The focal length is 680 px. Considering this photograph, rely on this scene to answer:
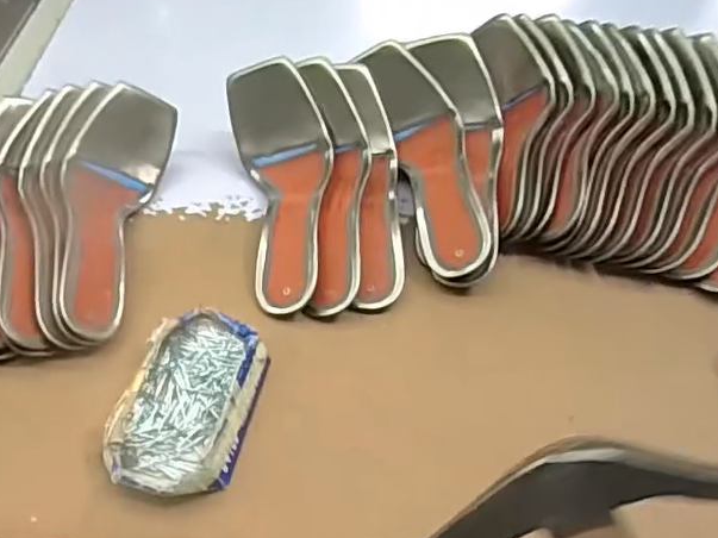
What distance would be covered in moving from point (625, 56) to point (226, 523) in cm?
51.1

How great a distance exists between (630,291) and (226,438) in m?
0.32

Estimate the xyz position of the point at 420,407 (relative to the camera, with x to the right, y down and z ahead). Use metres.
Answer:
(0.037, 0.089, 0.441)

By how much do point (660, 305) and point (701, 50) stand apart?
0.25 m

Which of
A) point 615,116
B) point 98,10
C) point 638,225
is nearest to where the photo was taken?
point 638,225

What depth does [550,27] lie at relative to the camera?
0.65 metres

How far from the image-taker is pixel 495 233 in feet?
1.70

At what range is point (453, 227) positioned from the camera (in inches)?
20.61

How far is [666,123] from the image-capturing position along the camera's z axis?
0.60 m

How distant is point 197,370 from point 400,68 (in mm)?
329

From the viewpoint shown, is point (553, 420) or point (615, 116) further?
point (615, 116)

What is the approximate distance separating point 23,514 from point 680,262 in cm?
47.6

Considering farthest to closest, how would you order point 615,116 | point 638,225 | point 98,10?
point 98,10 → point 615,116 → point 638,225

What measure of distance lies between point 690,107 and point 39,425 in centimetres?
55.8

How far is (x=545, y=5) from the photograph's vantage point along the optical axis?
1.19 meters

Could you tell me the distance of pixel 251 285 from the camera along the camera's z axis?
0.51 meters

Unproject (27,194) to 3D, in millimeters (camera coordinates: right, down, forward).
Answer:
(-255, -58, 491)

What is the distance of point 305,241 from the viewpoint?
0.50 m

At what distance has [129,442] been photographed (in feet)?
1.30

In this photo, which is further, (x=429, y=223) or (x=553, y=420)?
(x=429, y=223)

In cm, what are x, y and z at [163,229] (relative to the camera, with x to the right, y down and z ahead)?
(-16.3, -3.3, 54.6)

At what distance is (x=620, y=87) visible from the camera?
2.022 feet

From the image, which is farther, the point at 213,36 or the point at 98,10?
the point at 213,36
